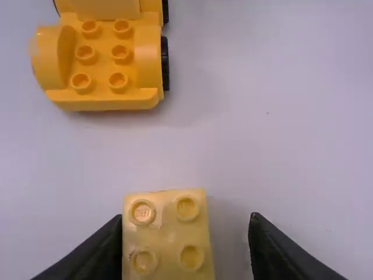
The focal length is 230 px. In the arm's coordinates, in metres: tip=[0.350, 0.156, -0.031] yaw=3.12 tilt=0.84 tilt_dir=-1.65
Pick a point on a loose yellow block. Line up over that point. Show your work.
Loose yellow block: at (166, 233)
Going straight down, the gripper lands at: (189, 226)
Offset right in the picture ≈ -0.009 m
Offset up in the picture ≈ -0.003 m
Picture right, in the arm's axes = (cos(yaw), sin(yaw)) = (cos(3.12), sin(3.12)) = (-1.000, 0.022)
Picture up, in the arm's axes = (-sin(yaw), cos(yaw)) = (-0.022, -1.000)
Move = offset right · picture right + offset up · picture up = -0.009 · (-1.000, 0.022) + (-0.003) · (-0.022, -1.000) = (0.009, 0.003) m
Goal = tip + move = (0.350, 0.156) + (0.009, 0.003) = (0.359, 0.159) m
Length of the move = √(0.009² + 0.003²) = 0.009 m
Lined up already (within 0.02 m)? 0.009 < 0.02, so yes
